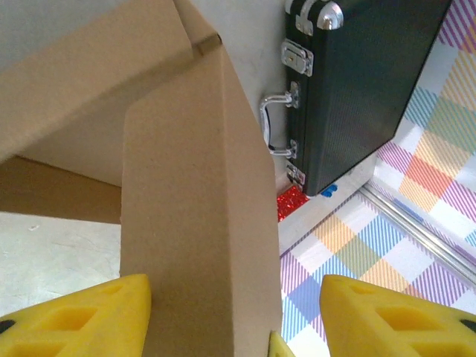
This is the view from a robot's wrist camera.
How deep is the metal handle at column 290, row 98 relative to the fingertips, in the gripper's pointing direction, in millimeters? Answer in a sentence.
Only counting the approach direction, the metal handle at column 290, row 98 is forward of the fingertip plane by 268 millimeters.
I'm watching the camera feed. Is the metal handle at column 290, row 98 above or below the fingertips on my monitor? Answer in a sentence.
In the shot, the metal handle at column 290, row 98 is above the fingertips.
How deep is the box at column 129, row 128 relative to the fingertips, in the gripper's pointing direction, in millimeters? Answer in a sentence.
Only counting the approach direction, the box at column 129, row 128 is forward of the fingertip plane by 49 millimeters.
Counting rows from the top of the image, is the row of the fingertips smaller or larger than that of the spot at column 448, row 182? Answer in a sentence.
The row number is larger for the fingertips.
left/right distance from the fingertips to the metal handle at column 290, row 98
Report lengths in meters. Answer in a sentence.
To line the gripper up with the metal handle at column 290, row 98, it needs to move 0.064 meters to the right.
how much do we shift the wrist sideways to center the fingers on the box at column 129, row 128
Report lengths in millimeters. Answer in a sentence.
Lining my fingers up with the box at column 129, row 128 takes a sideways move of 43 millimeters to the left.
